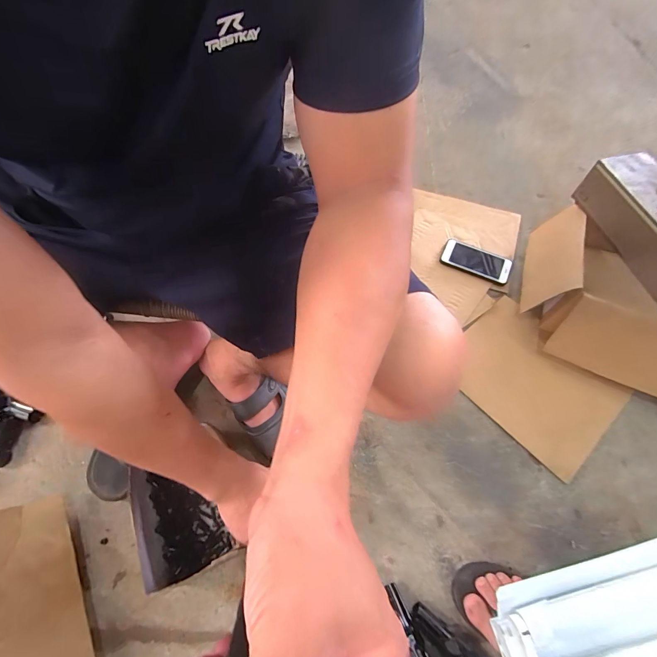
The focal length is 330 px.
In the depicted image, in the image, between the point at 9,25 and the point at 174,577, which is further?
the point at 174,577

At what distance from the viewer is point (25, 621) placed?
42.1 centimetres

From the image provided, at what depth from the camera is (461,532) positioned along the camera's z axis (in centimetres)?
54.5

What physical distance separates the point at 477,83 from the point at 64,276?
152.8 cm

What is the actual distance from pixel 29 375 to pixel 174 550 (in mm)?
410

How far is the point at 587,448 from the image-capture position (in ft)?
1.935

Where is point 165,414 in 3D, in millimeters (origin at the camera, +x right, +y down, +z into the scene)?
(-167, 88, 334)

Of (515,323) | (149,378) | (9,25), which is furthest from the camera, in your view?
(515,323)

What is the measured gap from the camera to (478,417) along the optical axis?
2.073ft

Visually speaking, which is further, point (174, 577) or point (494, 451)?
point (494, 451)

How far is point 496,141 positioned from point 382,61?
109.6 centimetres

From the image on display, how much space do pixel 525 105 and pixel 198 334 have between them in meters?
1.384

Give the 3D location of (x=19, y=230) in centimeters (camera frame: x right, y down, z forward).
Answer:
(-22.3, -7.0, 23.8)

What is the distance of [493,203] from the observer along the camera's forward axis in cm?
94.8

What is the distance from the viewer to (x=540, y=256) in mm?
764

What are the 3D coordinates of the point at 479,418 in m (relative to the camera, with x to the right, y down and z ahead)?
(0.288, 0.173, 0.631)

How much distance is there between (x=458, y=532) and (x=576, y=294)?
477 mm

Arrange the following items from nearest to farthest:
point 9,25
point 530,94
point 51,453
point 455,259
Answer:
point 9,25
point 51,453
point 455,259
point 530,94

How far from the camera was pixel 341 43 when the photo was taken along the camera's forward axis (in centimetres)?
23.2

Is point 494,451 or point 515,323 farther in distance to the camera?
point 515,323

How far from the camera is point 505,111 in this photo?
1.180 m

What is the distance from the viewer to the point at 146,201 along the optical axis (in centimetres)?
33.6

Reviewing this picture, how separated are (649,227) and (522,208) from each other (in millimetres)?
364
